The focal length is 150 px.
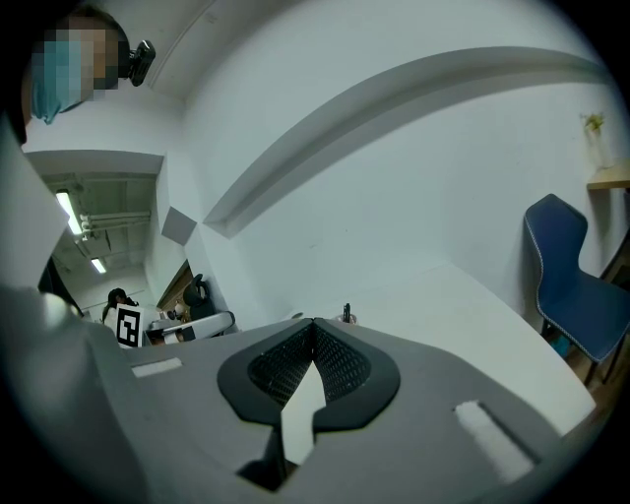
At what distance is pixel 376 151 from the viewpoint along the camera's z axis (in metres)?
0.509

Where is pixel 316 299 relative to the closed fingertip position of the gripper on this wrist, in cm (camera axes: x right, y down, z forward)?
(0.6, 21.2, 62.9)

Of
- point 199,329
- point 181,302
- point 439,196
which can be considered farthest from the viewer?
point 181,302

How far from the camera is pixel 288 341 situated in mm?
78

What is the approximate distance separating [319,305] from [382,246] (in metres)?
0.414

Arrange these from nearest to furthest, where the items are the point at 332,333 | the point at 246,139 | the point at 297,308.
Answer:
the point at 332,333, the point at 246,139, the point at 297,308

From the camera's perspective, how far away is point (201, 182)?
771 mm

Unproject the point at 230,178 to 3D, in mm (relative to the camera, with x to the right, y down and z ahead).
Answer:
(-423, -341, 636)

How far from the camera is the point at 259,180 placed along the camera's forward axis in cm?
71.9

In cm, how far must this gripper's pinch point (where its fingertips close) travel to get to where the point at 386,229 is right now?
54.0

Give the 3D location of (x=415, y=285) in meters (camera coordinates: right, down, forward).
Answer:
(0.361, 0.139, 0.476)

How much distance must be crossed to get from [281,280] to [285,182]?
521mm

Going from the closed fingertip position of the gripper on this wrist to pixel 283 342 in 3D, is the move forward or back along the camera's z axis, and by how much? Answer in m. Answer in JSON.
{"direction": "back", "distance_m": 0.032}

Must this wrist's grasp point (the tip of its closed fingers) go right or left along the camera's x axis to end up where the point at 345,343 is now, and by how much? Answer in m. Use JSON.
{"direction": "right", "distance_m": 0.023}

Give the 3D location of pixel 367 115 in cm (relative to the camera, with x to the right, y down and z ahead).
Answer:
(21.4, -55.5, 48.5)

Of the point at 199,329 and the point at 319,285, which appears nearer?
the point at 199,329

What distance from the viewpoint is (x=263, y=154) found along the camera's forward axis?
54.4cm

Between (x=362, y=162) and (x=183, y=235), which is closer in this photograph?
(x=362, y=162)

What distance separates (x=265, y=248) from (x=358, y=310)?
0.590m

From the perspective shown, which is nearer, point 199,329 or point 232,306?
point 199,329

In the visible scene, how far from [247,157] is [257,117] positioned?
0.194 m

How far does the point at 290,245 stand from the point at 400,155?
0.632 metres

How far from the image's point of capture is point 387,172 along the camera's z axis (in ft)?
1.674

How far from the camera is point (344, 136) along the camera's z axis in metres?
0.546

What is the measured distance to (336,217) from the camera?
0.627 meters

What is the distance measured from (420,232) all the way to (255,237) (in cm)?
83.6

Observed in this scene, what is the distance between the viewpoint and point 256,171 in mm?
640
